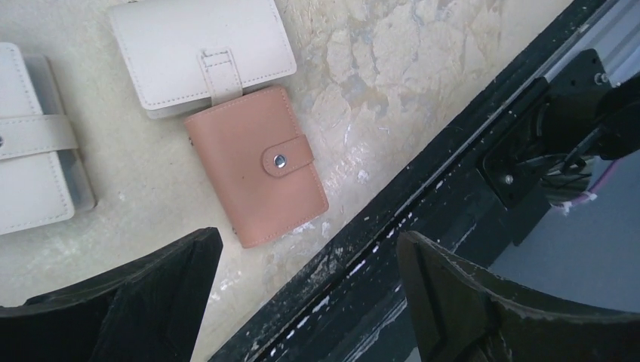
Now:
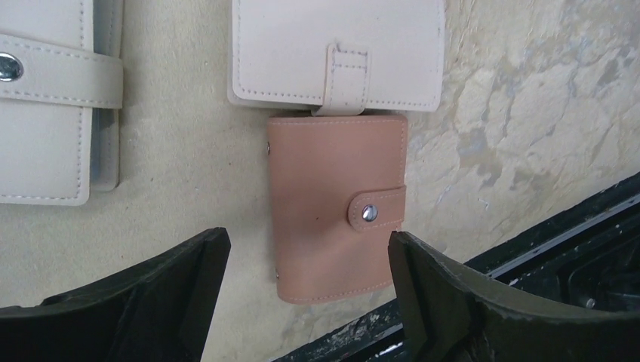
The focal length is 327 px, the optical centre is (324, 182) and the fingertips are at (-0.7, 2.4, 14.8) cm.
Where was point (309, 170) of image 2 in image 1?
[223, 145]
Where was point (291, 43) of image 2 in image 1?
[171, 63]
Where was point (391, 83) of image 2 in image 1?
[254, 64]
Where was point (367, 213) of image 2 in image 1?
[278, 162]
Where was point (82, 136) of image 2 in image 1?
[56, 171]
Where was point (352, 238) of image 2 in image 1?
[275, 183]
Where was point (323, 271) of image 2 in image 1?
[264, 215]
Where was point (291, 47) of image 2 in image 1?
[172, 65]
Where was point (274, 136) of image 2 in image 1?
[190, 131]
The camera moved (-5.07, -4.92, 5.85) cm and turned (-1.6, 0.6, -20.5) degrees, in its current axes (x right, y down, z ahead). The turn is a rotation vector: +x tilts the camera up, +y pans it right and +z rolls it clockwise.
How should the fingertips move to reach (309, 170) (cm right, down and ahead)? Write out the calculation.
Same point in image 1: (223, 145)
Lens distortion: small
With the camera's turn undone = (223, 145) rotated by (1.6, -0.6, 20.5) degrees = (240, 102)
Disparity in x = 240 − 309 = -69 px
Pixels from centre = 240 − 324 = -84 px
Depth = (focal length × move right − pixels from centre × move ahead) ÷ disparity = (327 × (-5.07) − (-84) × 5.85) ÷ (-69) = (-1657.89 − (-491.4)) ÷ (-69) = -1166.49 ÷ (-69) = 16.9 cm
Right of the camera = (x − centre x) × depth ÷ focal length = (309 − 324) × 16.9 ÷ 327 = -0.8 cm
Down from the camera = (y − centre y) × depth ÷ focal length = (170 − 182) × 16.9 ÷ 327 = -0.6 cm
Offset = (right, down, depth) − fingertips = (-0.8, -0.6, 16.9) − (-0.7, 2.4, 14.8) = (-0.1, -3.0, 2.1) cm
Between the fingers? no
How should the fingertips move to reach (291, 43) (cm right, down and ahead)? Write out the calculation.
Same point in image 1: (171, 63)
Lens distortion: small
With the camera's turn undone = (171, 63) rotated by (1.6, -0.6, 20.5) degrees = (219, 5)
Disparity in x = 219 − 291 = -72 px
Pixels from centre = 219 − 324 = -105 px
Depth = (focal length × move right − pixels from centre × move ahead) ÷ disparity = (327 × (-5.07) − (-105) × 5.85) ÷ (-72) = (-1657.89 − (-614.25)) ÷ (-72) = -1043.64 ÷ (-72) = 14.5 cm
Right of the camera = (x − centre x) × depth ÷ focal length = (291 − 324) × 14.5 ÷ 327 = -1.5 cm
Down from the camera = (y − centre y) × depth ÷ focal length = (43 − 182) × 14.5 ÷ 327 = -6.2 cm
Offset = (right, down, depth) − fingertips = (-1.5, -6.2, 14.5) − (-0.7, 2.4, 14.8) = (-0.8, -8.6, -0.3) cm
Between the fingers? no
